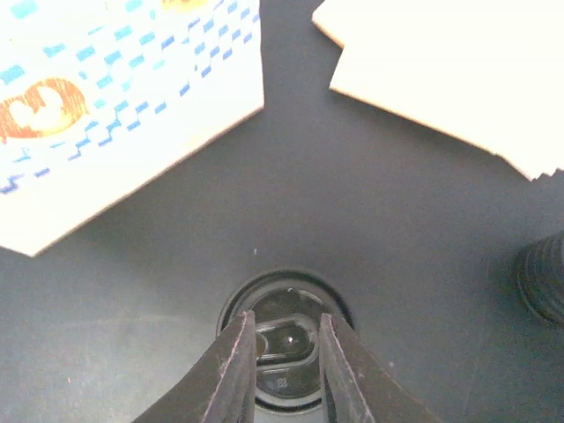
The distance between the camera and point (x=18, y=111) comes out to 18.6 cm.
The distance between the camera and point (x=413, y=370) comes out to 32.3 cm.
The distance between the camera and point (x=267, y=330) comes out to 20.5 cm.
The distance between the camera and point (x=413, y=169) comes out to 38.1 cm.
The distance between the camera and point (x=424, y=208) comes out to 36.9 cm.
The distance between the camera and point (x=173, y=186) comes out to 35.4 cm.
From the viewpoint of this photo, point (x=170, y=88) is 25.6 cm away.
